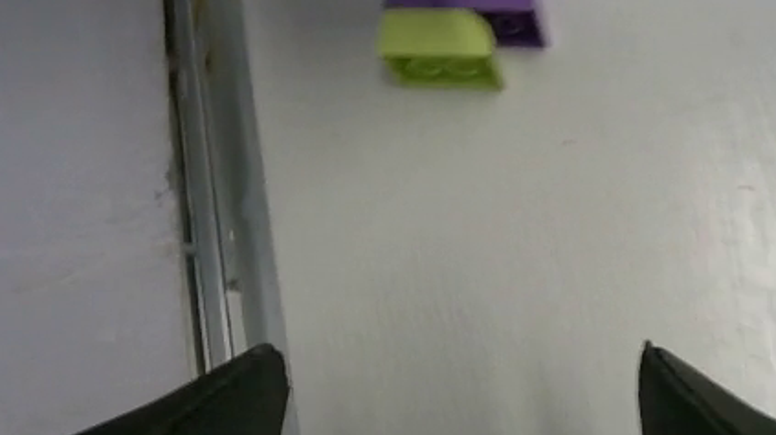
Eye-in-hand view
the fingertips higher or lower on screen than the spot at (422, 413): Higher.
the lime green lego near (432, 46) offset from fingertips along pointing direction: 16.6 centimetres.
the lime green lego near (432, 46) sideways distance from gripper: 1.8 centimetres to the left.
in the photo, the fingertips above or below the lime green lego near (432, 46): Below.
